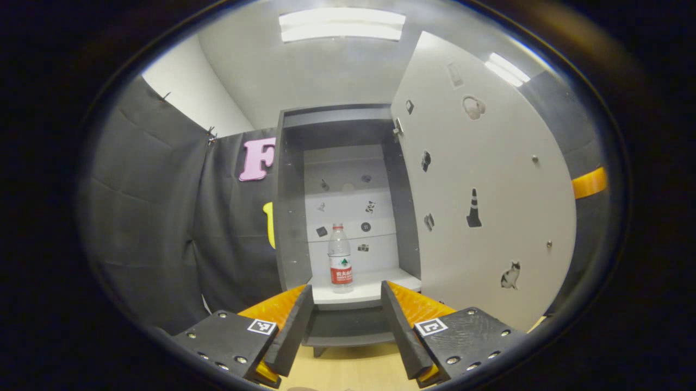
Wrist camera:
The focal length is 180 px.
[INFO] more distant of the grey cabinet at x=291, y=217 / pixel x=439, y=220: The grey cabinet at x=291, y=217
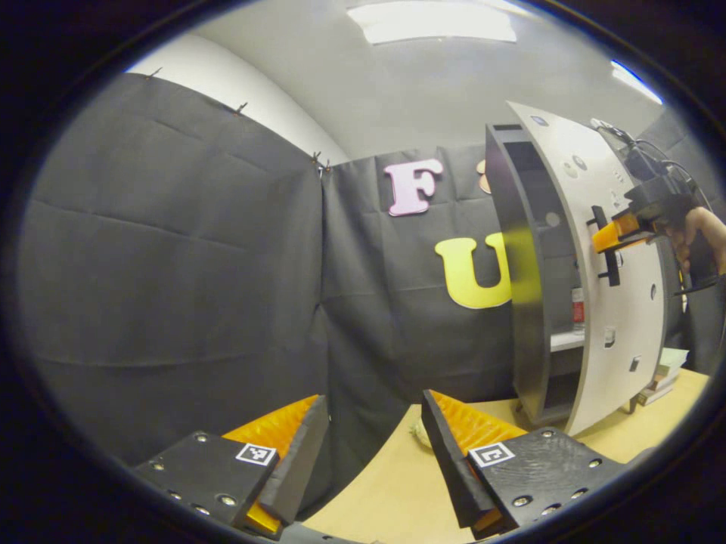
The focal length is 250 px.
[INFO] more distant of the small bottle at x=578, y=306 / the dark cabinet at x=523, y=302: The dark cabinet
